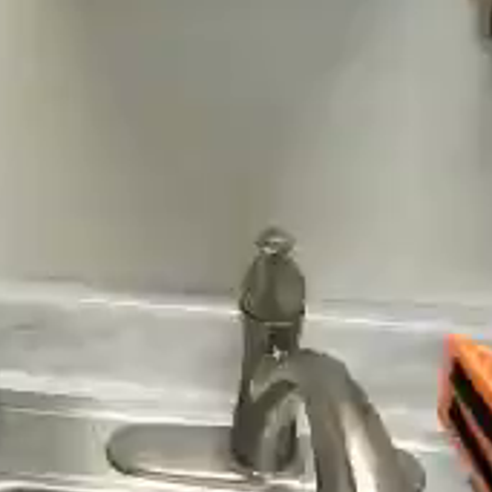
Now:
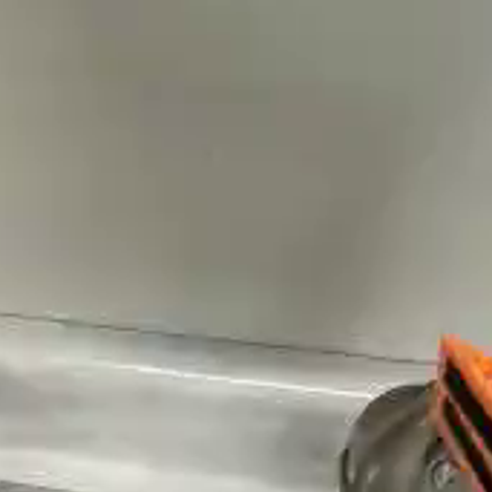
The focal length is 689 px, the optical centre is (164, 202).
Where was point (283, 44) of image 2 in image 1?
[207, 101]
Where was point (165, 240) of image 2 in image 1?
[153, 217]
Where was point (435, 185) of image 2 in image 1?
[290, 174]
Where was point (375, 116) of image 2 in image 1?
[255, 137]
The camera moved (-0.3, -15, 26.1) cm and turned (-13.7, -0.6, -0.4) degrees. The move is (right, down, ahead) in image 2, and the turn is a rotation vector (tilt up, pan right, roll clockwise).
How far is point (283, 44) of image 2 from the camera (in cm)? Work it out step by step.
Match in image 1: (207, 101)
Lens distortion: small
With the camera's turn undone = (207, 101) rotated by (13.7, 0.6, 0.4) degrees = (219, -77)
Parallax in y = -77 - 44 = -121 px
Pixels from centre = -77 - 202 = -279 px
Depth = (focal length * move down - pixels from centre * move ahead) / parallax = (689 * (-15) - (-279) * 26.1) / (-121) = (-10335 - (-7281.9)) / (-121) = -3053.1 / (-121) = 25.2 cm
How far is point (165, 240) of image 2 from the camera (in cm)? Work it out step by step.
Match in image 1: (153, 217)
Lens distortion: small
With the camera's turn undone = (153, 217) rotated by (13.7, 0.6, 0.4) degrees = (161, 50)
Parallax in y = 50 - 240 = -190 px
Pixels from centre = 50 - 202 = -152 px
Depth = (focal length * move down - pixels from centre * move ahead) / parallax = (689 * (-15) - (-152) * 26.1) / (-190) = (-10335 - (-3967.2)) / (-190) = -6367.8 / (-190) = 33.5 cm
